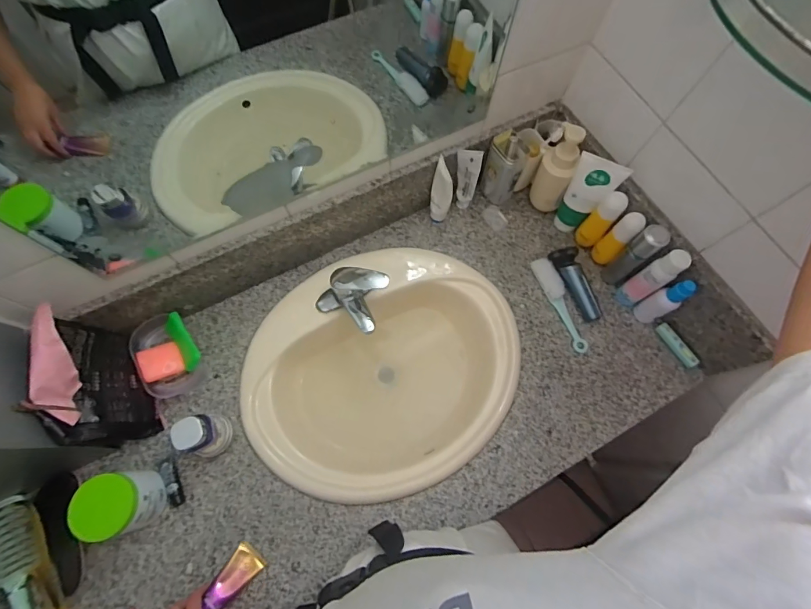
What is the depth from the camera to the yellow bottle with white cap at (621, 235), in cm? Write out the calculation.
Edge pixels: (594, 262), (642, 214)
Real span parallel to the image plane ~ 13.2 cm
Span in pixels = sqrt((642 - 594)**2 + (262 - 214)**2) = 68 px
Focal length ~ 390 px
Depth = focal length * real span / span in pixels = 390 * 13.2 / 68 = 75.7 cm
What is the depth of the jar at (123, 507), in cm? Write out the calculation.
Edge pixels: (66, 522), (164, 484)
Real span parallel to the image plane ~ 16.4 cm
Span in pixels = sqrt((164 - 66)**2 + (522 - 484)**2) = 105 px
Depth = focal length * real span / span in pixels = 390 * 16.4 / 105 = 60.9 cm
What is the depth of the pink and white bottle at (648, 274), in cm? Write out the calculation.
Edge pixels: (617, 300), (689, 252)
Real span parallel to the image plane ~ 15.8 cm
Span in pixels = sqrt((689 - 617)**2 + (300 - 252)**2) = 87 px
Depth = focal length * real span / span in pixels = 390 * 15.8 / 87 = 70.8 cm
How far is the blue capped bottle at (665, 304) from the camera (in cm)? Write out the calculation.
Edge pixels: (634, 317), (696, 284)
Real span parallel to the image plane ~ 13.0 cm
Span in pixels = sqrt((696 - 634)**2 + (317 - 284)**2) = 70 px
Depth = focal length * real span / span in pixels = 390 * 13.0 / 70 = 72.4 cm
